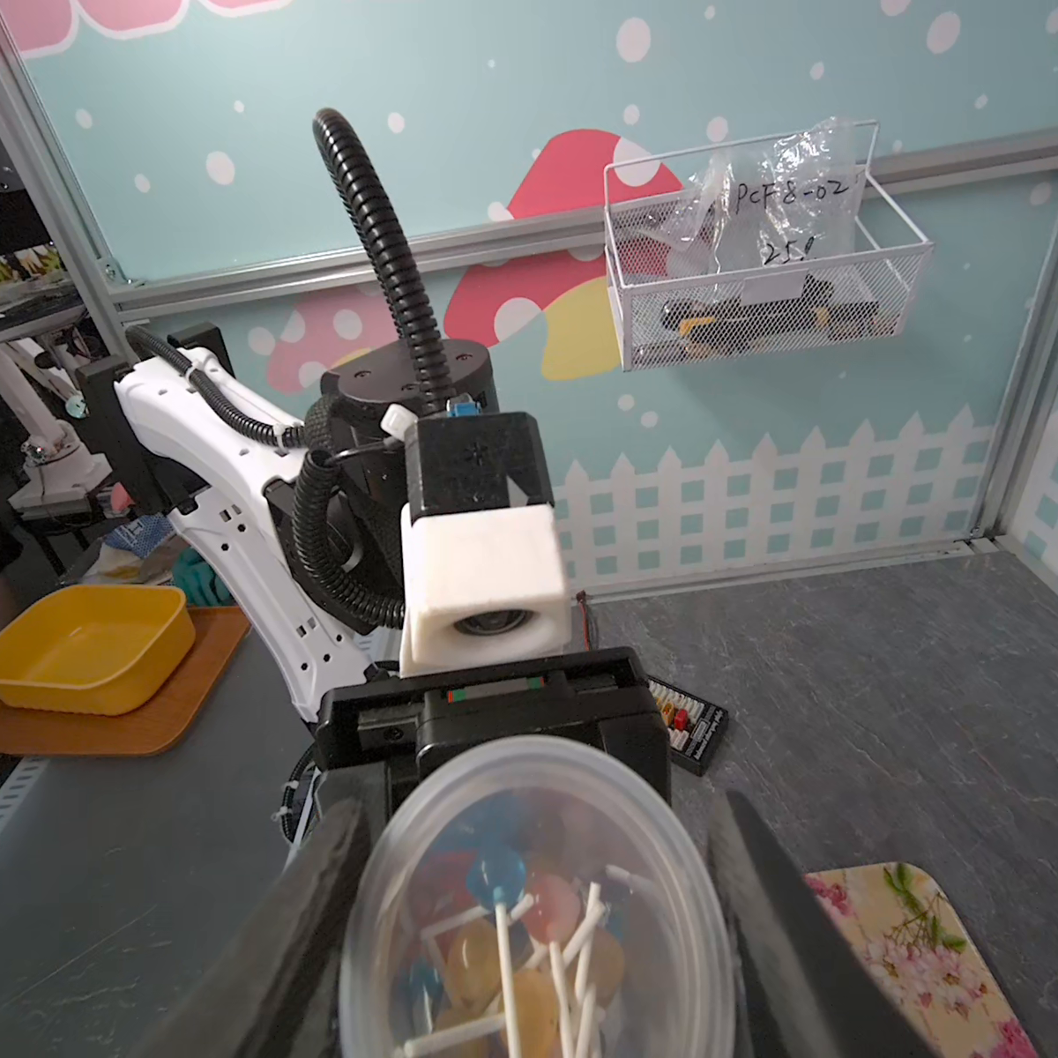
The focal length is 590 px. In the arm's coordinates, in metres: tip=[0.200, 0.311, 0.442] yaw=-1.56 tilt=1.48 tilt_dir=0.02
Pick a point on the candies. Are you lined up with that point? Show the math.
Candies: at (515, 936)
Going straight down, the gripper lands at: (528, 850)
Gap right in the image ≈ -0.002 m
Gap up in the image ≈ -0.011 m
Image right, in the arm's axes = (cos(yaw), sin(yaw)) = (cos(-1.56), sin(-1.56)) = (0.011, -1.000)
Image up, in the arm's axes = (-sin(yaw), cos(yaw)) = (1.000, 0.011)
Move = gap right · image right + gap up · image up = -0.002 · (0.011, -1.000) + (-0.011) · (1.000, 0.011) = (-0.011, 0.002) m
New position = tip + move = (0.200, 0.311) + (-0.011, 0.002) = (0.189, 0.313) m
Distance to move = √((-0.011)² + 0.002²) = 0.011 m
Lined up (within 0.02 m)? 0.011 < 0.02, so yes
